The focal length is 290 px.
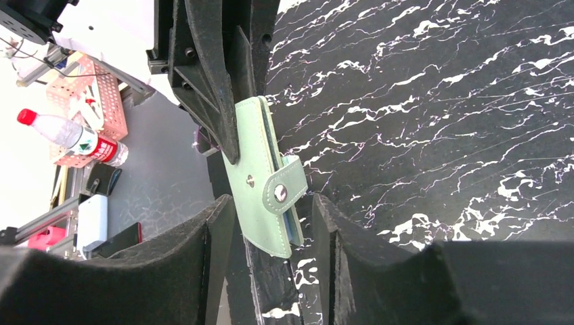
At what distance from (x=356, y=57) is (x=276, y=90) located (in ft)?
0.564

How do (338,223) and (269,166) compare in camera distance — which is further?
(269,166)

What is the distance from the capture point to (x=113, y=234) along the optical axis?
0.682 metres

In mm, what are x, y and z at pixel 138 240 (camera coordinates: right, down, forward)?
(-322, 162, 629)

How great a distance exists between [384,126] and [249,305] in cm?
36.4

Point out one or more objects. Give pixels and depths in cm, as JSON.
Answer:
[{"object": "strap", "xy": [284, 190], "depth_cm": 18.3}]

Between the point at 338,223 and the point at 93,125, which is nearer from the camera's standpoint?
the point at 338,223

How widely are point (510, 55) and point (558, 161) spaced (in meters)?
0.177

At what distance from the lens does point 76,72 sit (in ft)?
2.846

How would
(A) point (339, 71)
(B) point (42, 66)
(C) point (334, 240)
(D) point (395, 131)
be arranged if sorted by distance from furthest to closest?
(B) point (42, 66)
(A) point (339, 71)
(D) point (395, 131)
(C) point (334, 240)

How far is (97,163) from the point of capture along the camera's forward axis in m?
0.782

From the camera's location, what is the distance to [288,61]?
2.077ft

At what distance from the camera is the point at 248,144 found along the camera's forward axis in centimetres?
19.2

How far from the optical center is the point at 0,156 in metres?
0.976

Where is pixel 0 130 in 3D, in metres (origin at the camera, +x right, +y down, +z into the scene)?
(-1.031, -0.127, 1.044)

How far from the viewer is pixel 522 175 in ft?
1.233

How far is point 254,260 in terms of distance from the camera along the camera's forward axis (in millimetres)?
493

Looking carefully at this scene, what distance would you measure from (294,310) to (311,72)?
43.5 centimetres
